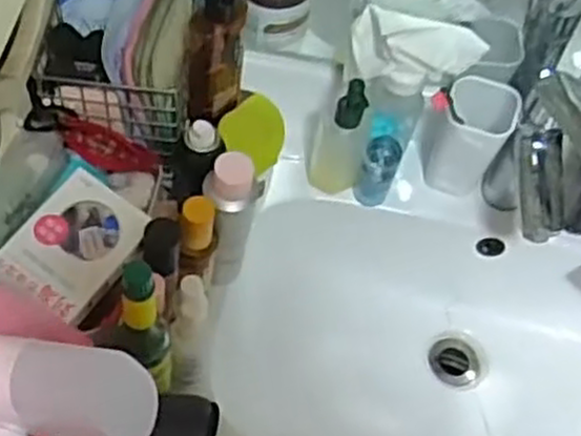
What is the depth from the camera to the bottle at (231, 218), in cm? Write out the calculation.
Edges: (229, 151), (229, 283)
Physical size across the view ≈ 12.1 cm
Size in the image = 283 - 151 = 132 px
Focal length ≈ 820 px
Depth = focal length · physical size / size in the image = 820 · 12.1 / 132 = 75.2 cm
